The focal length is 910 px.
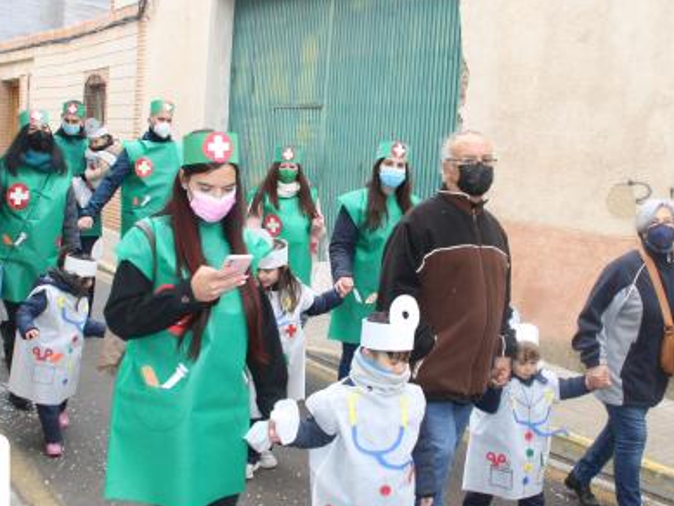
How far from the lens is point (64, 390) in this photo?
555 cm

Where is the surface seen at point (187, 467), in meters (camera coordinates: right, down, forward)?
(-0.51, 0.73, 3.15)

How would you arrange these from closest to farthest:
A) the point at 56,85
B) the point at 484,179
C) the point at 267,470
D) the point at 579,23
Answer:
the point at 484,179, the point at 267,470, the point at 579,23, the point at 56,85

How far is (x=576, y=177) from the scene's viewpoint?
8.53 m

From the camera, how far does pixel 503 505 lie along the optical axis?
5.11m

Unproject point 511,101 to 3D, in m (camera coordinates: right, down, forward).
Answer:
(1.76, -1.52, 9.14)

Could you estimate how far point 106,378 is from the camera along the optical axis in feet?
23.4

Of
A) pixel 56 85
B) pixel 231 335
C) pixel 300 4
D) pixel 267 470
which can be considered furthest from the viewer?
pixel 56 85

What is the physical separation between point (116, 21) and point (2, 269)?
12181mm

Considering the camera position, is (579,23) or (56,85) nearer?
(579,23)

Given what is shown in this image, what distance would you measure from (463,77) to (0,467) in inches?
276

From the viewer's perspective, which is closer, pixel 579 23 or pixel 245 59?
pixel 579 23

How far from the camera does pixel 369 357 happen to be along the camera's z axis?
11.4ft

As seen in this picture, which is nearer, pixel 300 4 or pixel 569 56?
pixel 569 56

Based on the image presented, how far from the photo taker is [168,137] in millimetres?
8125

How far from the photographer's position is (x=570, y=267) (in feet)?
28.1

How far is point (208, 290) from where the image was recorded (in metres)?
2.96

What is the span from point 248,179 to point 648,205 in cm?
1053

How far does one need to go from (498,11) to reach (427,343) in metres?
6.34

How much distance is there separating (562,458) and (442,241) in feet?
9.18

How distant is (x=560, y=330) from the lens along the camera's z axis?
28.2ft

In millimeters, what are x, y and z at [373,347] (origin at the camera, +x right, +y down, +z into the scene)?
(138, 356, 3441)

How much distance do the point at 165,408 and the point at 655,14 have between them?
6.29 m
